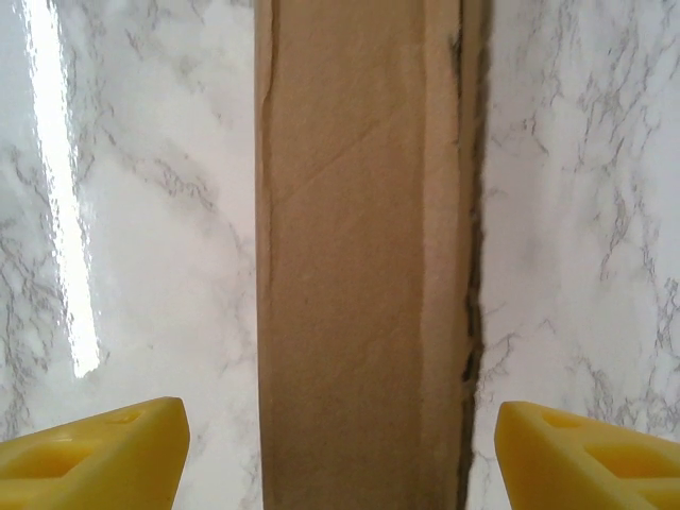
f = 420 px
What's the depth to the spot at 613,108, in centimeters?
Maybe 29.0 centimeters.
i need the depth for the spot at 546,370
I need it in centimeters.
The depth is 30.1 centimeters.
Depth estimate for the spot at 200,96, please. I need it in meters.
Its depth is about 0.240 meters.
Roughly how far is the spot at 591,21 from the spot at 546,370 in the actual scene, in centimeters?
That's roughly 24.3 centimeters.
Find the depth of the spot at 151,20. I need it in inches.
It's 9.1 inches away.
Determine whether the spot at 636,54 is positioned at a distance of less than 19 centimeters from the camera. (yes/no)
no
